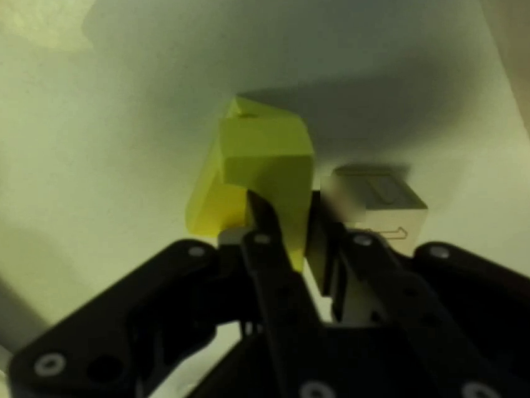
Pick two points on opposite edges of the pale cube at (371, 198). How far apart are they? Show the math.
Physical span ≈ 4.2 cm
Opposite edges: (328, 177), (423, 223)
Apparent span = √((423 − 328)² + (223 − 177)²) = 106 px
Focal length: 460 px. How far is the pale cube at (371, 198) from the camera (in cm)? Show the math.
Depth = focal length × physical span / apparent span = 460 × 4.2 / 106 = 18.2 cm
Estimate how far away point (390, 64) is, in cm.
17.8
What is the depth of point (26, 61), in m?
0.163
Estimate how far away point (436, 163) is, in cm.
20.8
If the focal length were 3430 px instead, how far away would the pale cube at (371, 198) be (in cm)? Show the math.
Depth = focal length × physical span / apparent span = 3430 × 4.2 / 106 = 135.9 cm
